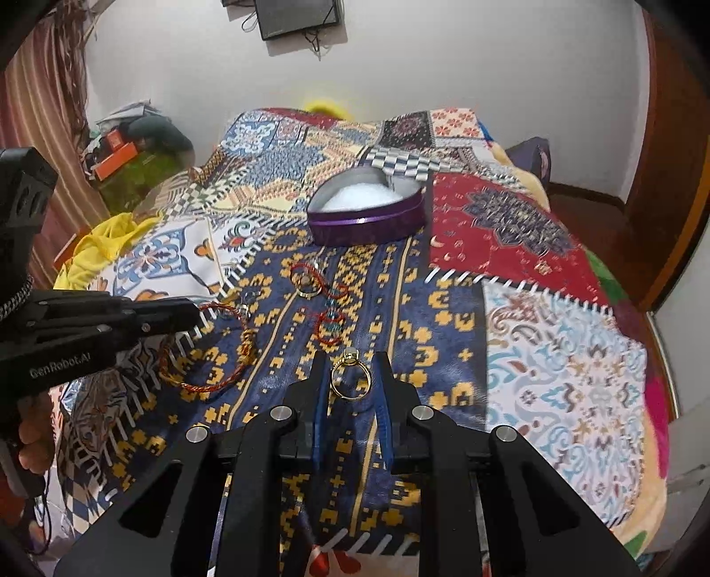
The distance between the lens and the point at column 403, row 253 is 0.19m.
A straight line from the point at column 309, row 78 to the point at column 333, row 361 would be 1.48m long.
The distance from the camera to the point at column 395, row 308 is 0.16m.
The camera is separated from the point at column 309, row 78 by 1.08m.
